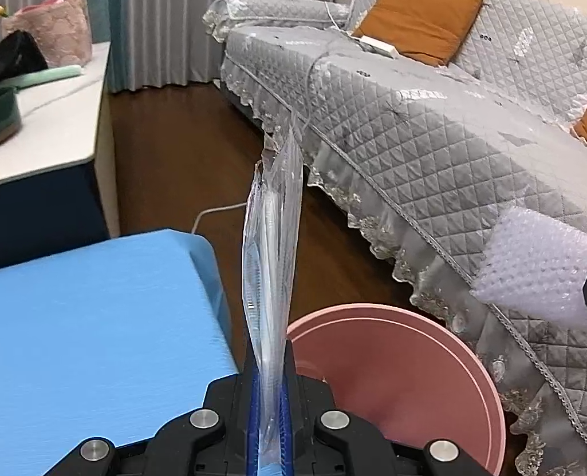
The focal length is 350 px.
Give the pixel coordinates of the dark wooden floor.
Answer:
(168, 165)

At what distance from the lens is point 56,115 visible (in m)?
0.376

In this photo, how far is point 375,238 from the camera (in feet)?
2.457

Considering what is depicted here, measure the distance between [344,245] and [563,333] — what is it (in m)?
0.583

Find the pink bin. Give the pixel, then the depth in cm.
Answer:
(414, 365), 36.8 cm

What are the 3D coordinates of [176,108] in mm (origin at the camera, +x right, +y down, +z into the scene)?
(-567, -648, 1599)

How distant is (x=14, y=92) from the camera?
304 mm

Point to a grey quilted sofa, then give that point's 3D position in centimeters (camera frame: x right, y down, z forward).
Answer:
(471, 136), at (28.5, -16.5, 49.8)

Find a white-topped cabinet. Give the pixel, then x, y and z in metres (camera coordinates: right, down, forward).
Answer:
(53, 119), at (-0.309, -0.163, 0.364)

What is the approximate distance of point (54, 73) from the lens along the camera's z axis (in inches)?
21.11

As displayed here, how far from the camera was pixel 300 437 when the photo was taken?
2.80 inches

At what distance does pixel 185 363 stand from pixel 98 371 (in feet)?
0.229

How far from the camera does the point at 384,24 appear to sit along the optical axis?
48.10 inches

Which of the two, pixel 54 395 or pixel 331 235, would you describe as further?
pixel 331 235

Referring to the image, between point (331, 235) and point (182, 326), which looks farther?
point (331, 235)

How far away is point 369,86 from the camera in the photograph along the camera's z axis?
0.684 meters

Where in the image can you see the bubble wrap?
(540,273)

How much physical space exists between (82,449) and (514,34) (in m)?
1.398

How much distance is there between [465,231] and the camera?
53.6 centimetres

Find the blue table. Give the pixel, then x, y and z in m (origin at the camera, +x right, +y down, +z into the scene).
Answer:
(2, 365), at (-0.240, 0.101, 0.203)

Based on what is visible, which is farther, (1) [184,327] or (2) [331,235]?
(2) [331,235]

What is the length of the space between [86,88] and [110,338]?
45.5 cm

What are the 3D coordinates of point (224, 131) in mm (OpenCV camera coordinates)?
(-280, -447, 1403)
